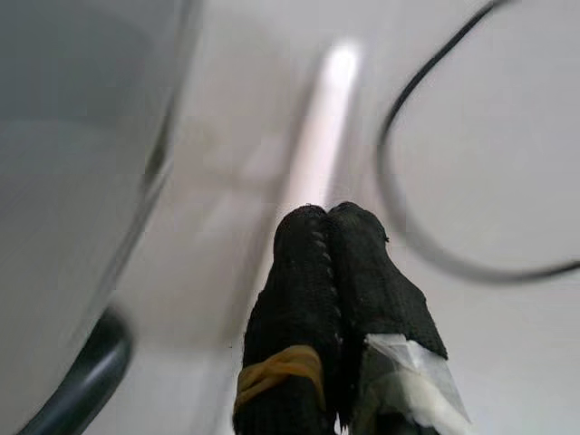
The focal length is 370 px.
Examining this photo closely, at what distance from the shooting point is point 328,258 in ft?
0.233

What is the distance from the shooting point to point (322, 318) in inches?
2.37

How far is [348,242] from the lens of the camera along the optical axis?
0.236 ft

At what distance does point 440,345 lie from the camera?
0.195ft

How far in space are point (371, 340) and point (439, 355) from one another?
0.037 feet

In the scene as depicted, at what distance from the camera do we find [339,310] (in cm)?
6.3

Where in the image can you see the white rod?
[318, 154]

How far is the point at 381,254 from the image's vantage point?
7.1cm

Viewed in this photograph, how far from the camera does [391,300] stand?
0.061m

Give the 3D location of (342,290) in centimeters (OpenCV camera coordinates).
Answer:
(0.9, 1.3, 6.5)

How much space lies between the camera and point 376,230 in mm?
79

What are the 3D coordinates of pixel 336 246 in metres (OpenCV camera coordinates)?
(0.009, 0.006, 0.073)
